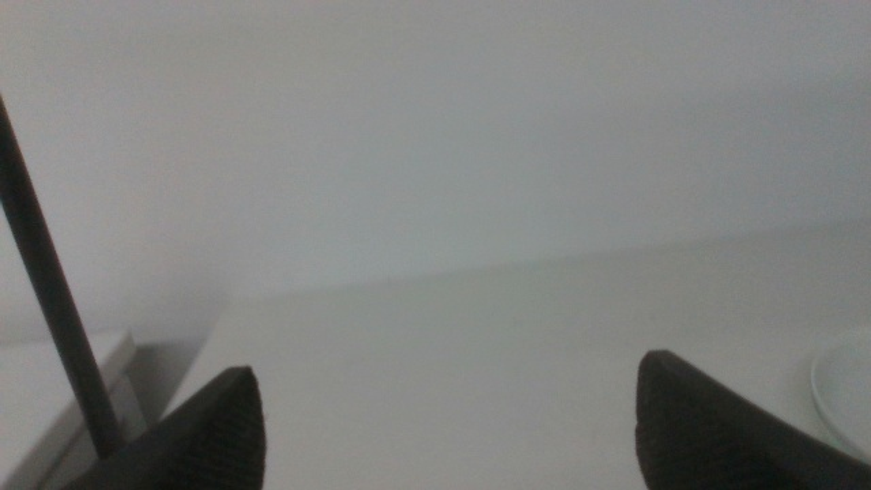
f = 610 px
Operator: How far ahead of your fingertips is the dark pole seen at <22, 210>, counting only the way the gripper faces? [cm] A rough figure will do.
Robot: 26 cm ahead.
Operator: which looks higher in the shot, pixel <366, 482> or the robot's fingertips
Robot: The robot's fingertips are higher in the shot.
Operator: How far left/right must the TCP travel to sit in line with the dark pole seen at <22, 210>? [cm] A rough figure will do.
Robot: 25 cm left, roughly.
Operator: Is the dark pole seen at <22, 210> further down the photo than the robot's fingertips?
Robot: No.
